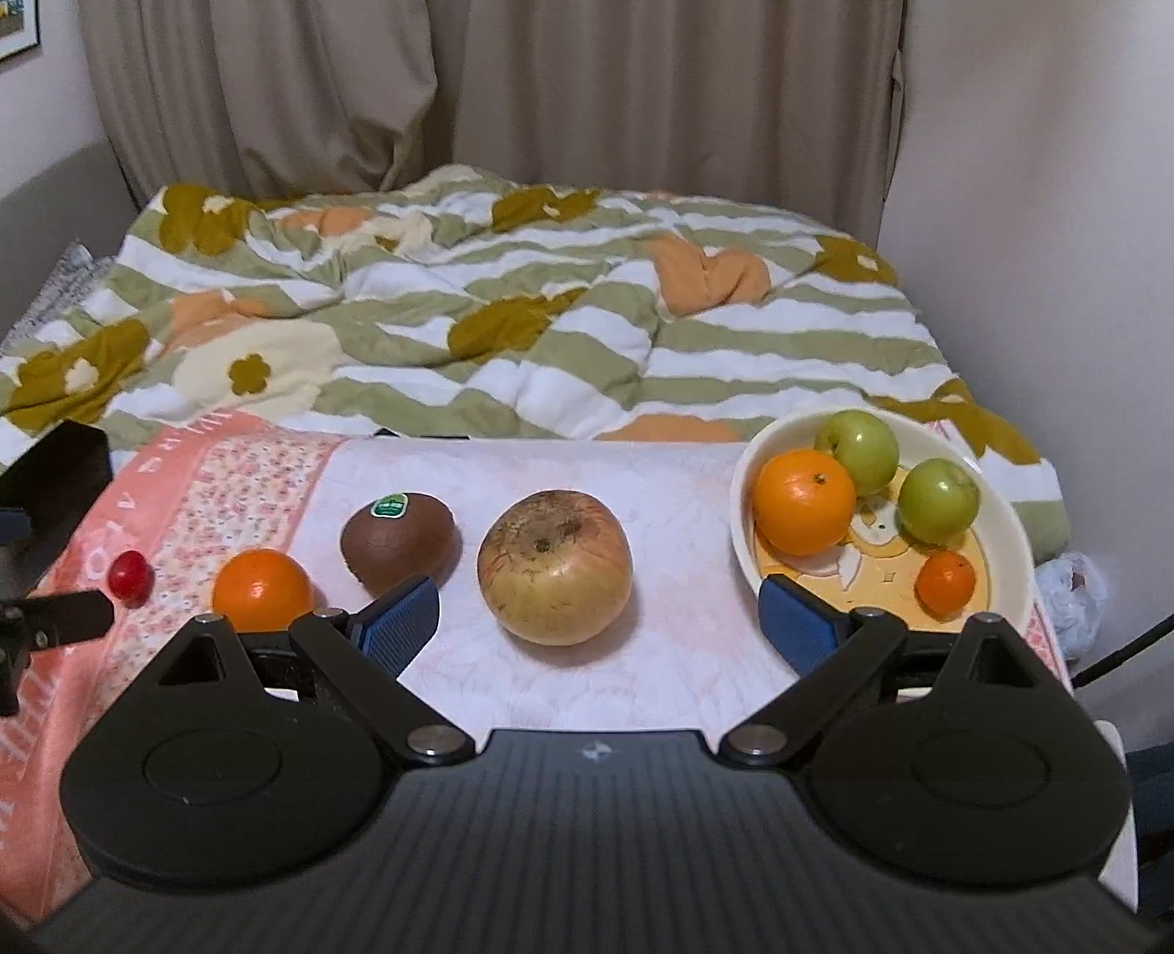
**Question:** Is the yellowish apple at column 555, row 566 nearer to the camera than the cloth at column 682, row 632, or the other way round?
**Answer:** yellowish apple

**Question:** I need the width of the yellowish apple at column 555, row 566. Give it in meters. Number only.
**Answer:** 0.069

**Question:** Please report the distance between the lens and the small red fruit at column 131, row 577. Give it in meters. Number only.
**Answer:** 0.245

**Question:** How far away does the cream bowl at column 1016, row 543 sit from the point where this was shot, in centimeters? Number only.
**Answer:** 26.5

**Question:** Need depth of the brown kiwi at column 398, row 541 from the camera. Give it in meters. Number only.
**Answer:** 0.260

